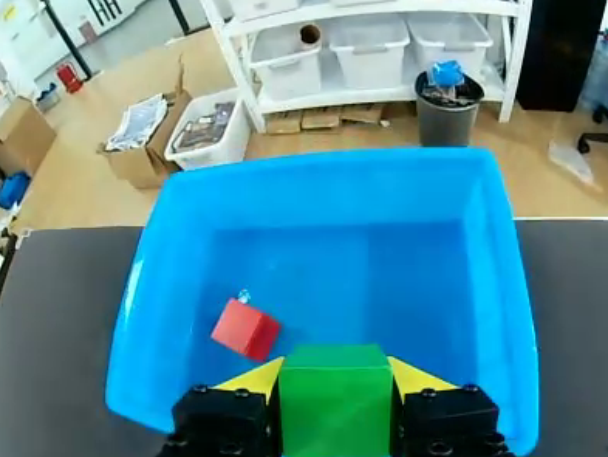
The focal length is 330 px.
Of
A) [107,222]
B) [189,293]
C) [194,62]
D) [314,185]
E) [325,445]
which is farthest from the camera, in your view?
[194,62]

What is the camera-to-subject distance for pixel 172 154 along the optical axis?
1277 millimetres

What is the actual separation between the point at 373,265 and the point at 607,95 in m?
1.719

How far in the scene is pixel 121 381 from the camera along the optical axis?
16.0 cm

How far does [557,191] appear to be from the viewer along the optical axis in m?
0.939

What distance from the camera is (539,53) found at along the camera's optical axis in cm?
96.4

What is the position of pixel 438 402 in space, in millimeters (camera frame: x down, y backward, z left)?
(45, -71, -34)

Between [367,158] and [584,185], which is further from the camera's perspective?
[584,185]

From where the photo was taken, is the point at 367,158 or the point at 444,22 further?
the point at 444,22

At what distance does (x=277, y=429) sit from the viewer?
3.26 inches

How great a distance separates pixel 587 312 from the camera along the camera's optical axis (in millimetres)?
157

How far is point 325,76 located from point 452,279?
123.7 cm

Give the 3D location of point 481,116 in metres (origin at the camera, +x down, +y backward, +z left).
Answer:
(-0.500, -1.214, -0.754)

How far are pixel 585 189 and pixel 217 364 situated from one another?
1.349m

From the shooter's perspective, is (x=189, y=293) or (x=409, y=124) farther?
(x=409, y=124)

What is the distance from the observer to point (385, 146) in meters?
1.285

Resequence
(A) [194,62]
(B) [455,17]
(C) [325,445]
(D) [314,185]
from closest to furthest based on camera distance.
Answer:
(C) [325,445]
(D) [314,185]
(B) [455,17]
(A) [194,62]

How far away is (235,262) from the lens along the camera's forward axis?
0.249 metres

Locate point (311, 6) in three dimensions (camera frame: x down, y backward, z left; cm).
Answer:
(-73.6, -90.9, 0.1)

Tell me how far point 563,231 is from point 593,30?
1.363 meters

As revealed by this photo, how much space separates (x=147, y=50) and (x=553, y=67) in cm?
340.8

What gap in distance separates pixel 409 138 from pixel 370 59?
0.371 m

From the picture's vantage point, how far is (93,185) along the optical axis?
1670 millimetres
